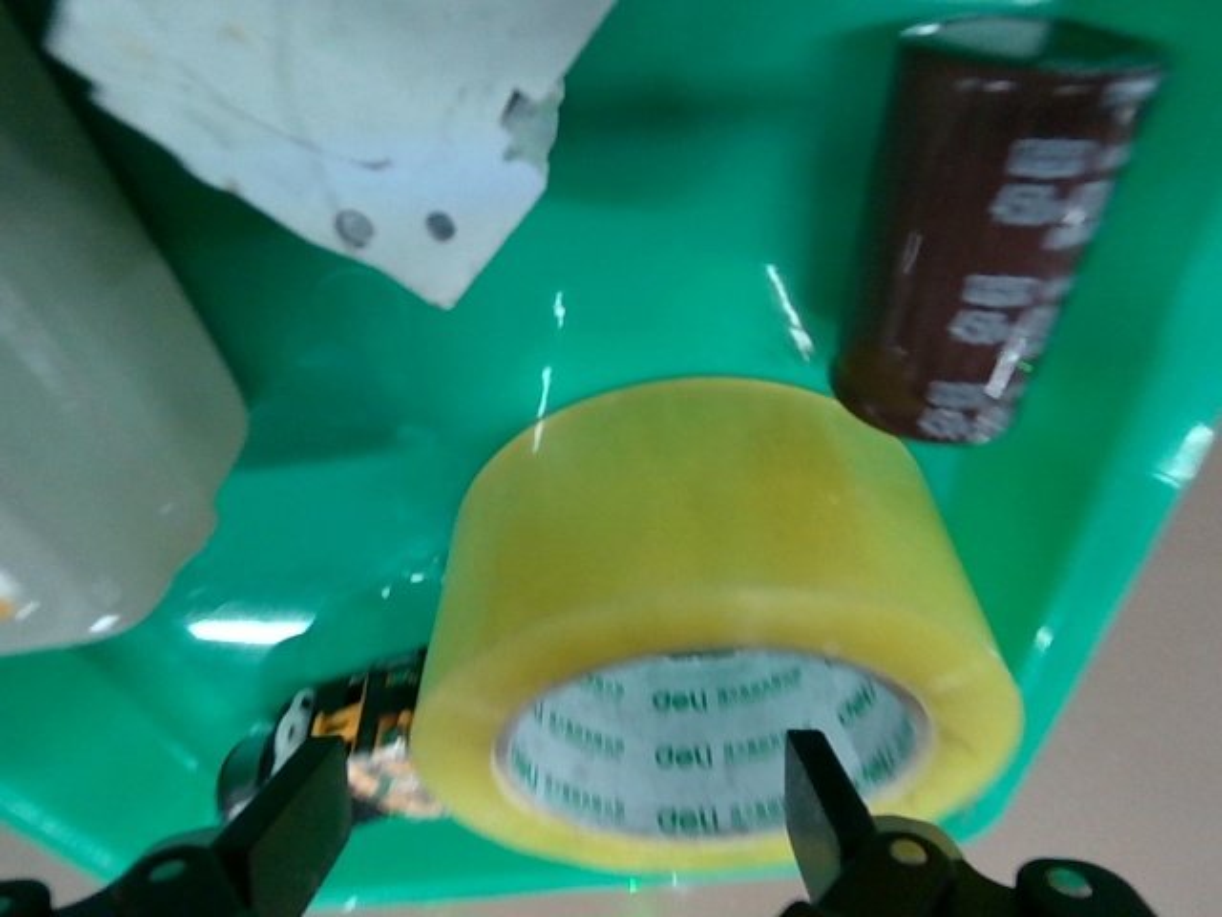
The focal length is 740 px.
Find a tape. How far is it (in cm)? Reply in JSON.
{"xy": [701, 568], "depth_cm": 10.5}
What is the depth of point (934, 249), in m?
0.090
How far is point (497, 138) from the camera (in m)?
0.071
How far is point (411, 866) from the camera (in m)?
0.227
